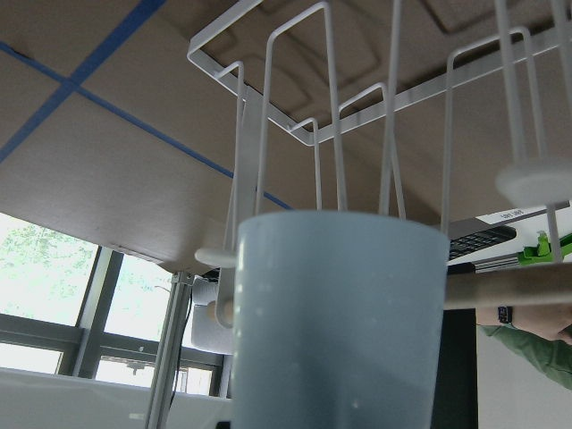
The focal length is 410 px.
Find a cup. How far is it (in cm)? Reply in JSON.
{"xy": [340, 290], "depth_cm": 10.2}
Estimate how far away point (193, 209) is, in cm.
54.1
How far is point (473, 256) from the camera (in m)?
0.89
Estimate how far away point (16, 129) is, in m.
0.40
